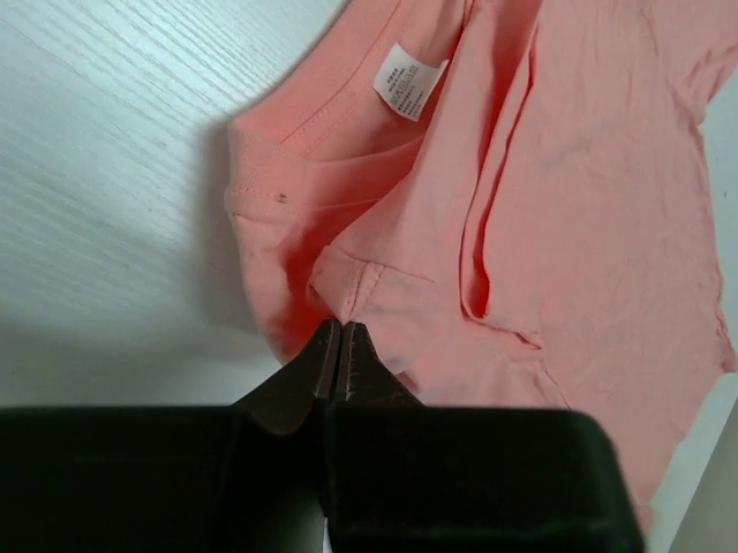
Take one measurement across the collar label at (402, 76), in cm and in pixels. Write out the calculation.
Physical span ≈ 2.7 cm
Edges: (380, 65), (431, 92)
Apparent span = √((431 − 380)² + (92 − 65)²) = 58 px
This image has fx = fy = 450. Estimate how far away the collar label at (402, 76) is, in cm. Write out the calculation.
Distance = focal length × physical span ÷ apparent span = 450 × 2.7 ÷ 58 = 20.9 cm
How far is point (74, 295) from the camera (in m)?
0.151
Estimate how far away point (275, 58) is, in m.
0.169
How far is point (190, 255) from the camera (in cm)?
16.9
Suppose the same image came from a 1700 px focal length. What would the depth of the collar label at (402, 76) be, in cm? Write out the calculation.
Distance = focal length × physical span ÷ apparent span = 1700 × 2.7 ÷ 58 = 79.1 cm
